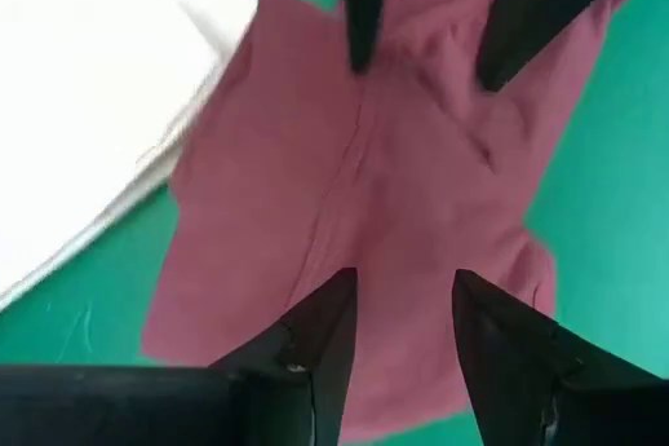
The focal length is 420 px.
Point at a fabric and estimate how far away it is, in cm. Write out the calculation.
Pixel: (370, 172)
Endpoints: (191, 138), (522, 218)
Span in pixels = sqrt((522 - 191)^2 + (218 - 138)^2) = 341 px
Actual span: about 13.5 cm
Distance = focal length * actual span / span in pixels = 420 * 13.5 / 341 = 16.6 cm
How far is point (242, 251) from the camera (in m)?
0.159
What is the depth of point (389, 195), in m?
0.164
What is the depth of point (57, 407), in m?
0.036
